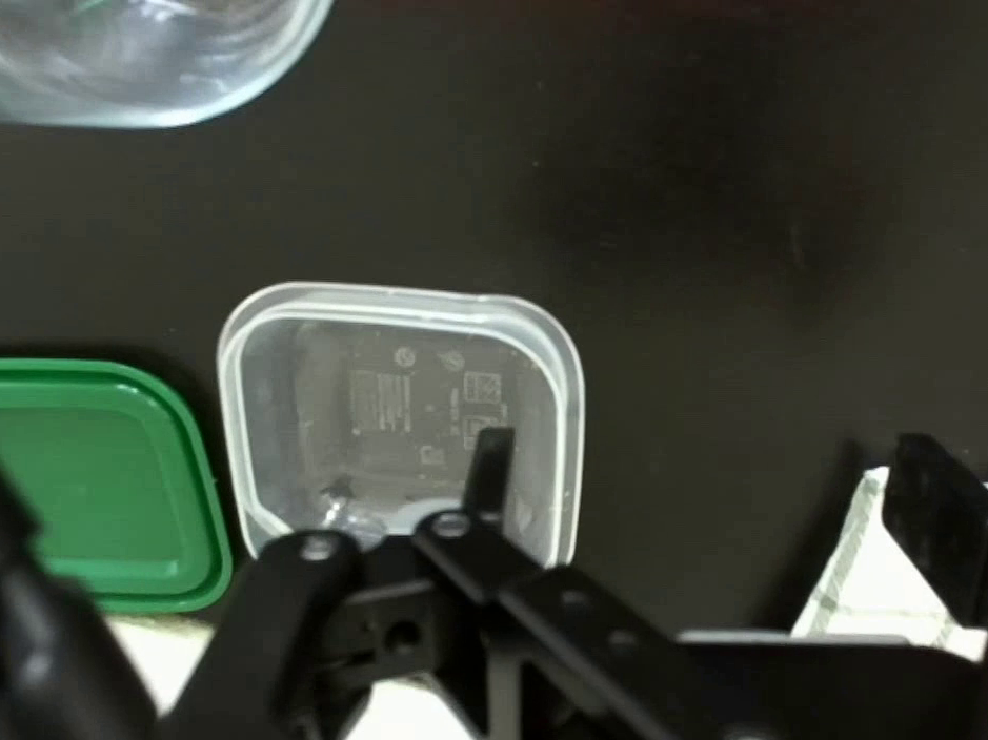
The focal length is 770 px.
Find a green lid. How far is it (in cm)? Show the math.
Location: (77, 485)
Endpoints: (9, 357), (216, 602)
Apparent size = sqrt((216 - 9)^2 + (602 - 357)^2) = 321 px
True size: about 9.6 cm
Distance = focal length * true size / apparent size = 770 * 9.6 / 321 = 23.0 cm
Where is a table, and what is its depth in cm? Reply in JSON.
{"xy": [718, 284], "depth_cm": 19.6}
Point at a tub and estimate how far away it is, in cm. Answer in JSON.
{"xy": [391, 390], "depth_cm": 21.6}
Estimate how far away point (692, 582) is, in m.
0.24
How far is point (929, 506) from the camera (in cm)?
14.3
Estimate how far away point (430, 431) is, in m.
0.22
